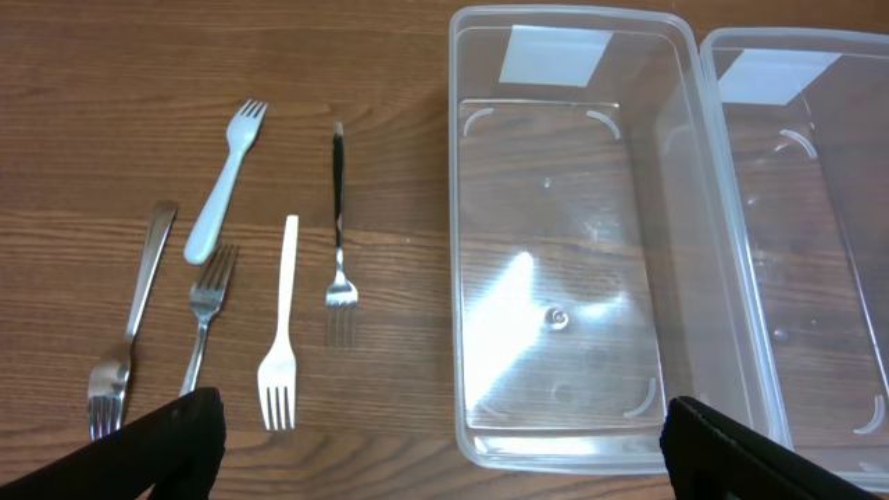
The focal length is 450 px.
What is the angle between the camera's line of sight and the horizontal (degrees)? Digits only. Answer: 72
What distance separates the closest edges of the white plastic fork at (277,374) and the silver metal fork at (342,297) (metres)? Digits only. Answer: 0.023
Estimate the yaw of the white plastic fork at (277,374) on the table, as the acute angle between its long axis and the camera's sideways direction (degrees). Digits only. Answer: 86
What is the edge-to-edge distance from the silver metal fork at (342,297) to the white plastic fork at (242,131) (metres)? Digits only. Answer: 0.079
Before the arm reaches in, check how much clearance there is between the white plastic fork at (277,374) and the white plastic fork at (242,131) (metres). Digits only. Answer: 0.050
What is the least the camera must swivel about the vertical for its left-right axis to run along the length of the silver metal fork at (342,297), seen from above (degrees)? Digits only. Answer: 88
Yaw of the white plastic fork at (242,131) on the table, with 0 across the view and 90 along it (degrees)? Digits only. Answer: 79
